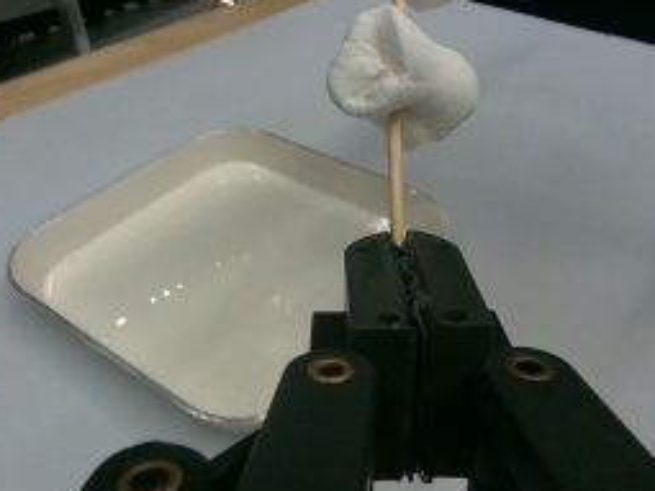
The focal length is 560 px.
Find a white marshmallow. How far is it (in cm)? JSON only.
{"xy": [394, 73], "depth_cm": 11.3}
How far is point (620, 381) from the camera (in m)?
0.214
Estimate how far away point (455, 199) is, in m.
0.300
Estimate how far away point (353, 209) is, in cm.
28.7
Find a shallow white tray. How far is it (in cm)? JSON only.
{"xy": [186, 268], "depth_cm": 25.4}
